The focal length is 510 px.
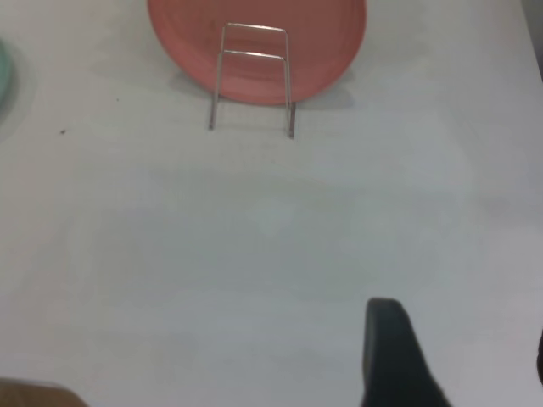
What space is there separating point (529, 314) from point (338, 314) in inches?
6.58

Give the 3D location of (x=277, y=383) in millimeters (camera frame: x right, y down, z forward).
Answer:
(8, 142, 417)

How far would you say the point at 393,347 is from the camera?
100 millimetres

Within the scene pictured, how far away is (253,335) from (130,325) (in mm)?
104

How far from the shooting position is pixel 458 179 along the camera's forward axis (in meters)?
0.526

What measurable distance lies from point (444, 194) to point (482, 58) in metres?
0.206

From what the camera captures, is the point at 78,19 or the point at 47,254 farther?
the point at 78,19

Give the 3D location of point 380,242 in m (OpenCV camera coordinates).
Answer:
(0.107, 0.033, 0.485)

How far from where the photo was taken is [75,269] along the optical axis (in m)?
0.459

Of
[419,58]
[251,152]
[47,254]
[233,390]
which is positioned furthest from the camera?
[419,58]

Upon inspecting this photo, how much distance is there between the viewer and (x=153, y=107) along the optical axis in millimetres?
556

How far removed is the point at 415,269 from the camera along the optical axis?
1.553ft

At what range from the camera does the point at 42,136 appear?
0.530m

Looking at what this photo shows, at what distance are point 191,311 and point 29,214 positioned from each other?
18.1 centimetres

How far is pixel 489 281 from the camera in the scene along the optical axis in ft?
1.544

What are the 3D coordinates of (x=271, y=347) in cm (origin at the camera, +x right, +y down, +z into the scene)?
(0.4, 11.6, 43.2)

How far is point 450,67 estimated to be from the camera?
60.5cm

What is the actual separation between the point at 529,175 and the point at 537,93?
0.118 meters

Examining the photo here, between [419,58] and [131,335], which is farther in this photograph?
[419,58]

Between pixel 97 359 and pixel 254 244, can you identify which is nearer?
pixel 97 359

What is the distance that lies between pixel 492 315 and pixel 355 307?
11.9 centimetres

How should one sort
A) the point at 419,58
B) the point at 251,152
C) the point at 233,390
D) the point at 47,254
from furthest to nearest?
the point at 419,58 → the point at 251,152 → the point at 47,254 → the point at 233,390

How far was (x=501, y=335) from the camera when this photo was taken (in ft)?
1.461
